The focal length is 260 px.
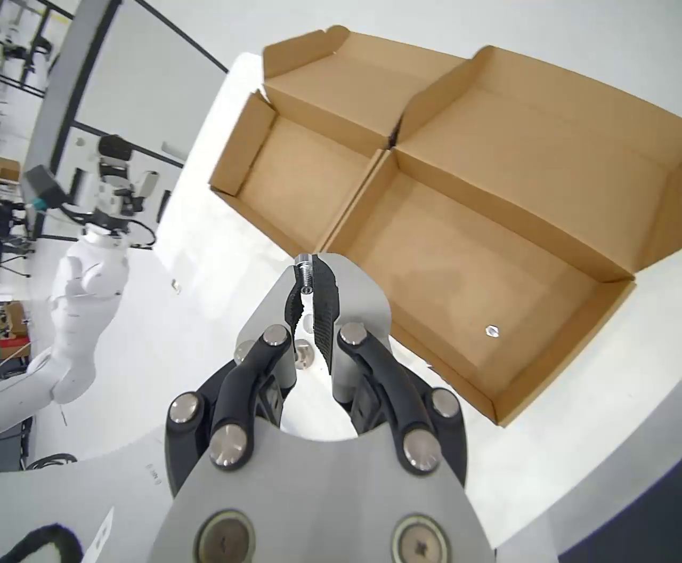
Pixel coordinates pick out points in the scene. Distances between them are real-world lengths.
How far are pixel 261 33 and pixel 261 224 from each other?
5.878 ft

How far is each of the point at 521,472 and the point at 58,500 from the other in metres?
0.65

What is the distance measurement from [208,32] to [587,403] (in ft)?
9.12

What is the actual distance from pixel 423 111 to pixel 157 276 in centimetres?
257.5

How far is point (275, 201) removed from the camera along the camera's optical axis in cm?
53.6

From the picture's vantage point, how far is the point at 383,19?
1.12 meters

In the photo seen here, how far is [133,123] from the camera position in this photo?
709mm

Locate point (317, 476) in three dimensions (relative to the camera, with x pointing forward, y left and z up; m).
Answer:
(0.054, 0.002, -0.043)

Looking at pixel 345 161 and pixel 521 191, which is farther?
pixel 345 161

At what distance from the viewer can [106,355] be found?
2637 millimetres

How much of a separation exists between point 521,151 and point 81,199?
1.01m

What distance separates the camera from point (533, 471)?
1.007ft

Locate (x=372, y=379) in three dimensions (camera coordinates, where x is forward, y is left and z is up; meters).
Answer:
(0.076, -0.014, -0.031)

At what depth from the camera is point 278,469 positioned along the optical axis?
0.06m

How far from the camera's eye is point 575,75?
31.6 centimetres

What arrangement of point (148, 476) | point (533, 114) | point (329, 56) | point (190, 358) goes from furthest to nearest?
point (190, 358)
point (329, 56)
point (148, 476)
point (533, 114)

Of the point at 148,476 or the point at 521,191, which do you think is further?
the point at 148,476

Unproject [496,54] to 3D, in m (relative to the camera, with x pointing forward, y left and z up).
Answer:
(0.367, -0.272, 0.350)

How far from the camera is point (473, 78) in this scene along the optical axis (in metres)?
0.38

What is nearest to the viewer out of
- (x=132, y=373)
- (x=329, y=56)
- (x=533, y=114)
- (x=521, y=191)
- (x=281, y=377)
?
(x=281, y=377)

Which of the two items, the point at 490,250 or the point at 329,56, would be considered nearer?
the point at 490,250

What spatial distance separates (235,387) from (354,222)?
1.174ft

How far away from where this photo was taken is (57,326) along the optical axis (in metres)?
0.47
